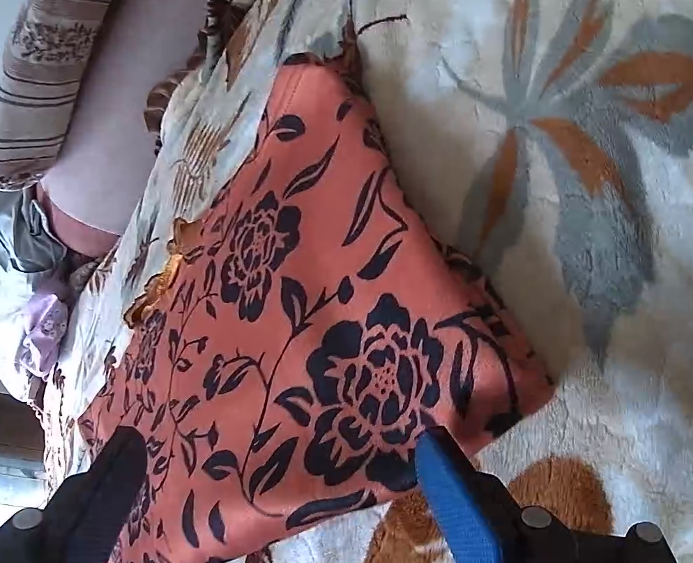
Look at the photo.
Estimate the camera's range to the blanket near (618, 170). ~11.7 centimetres.
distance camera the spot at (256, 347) ~21.0 centimetres.
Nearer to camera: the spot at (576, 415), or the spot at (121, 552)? The spot at (576, 415).
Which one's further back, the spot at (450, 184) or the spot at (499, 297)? The spot at (450, 184).
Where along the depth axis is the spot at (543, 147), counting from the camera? ~14.3 centimetres.
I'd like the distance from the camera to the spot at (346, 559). ~15.5 centimetres.
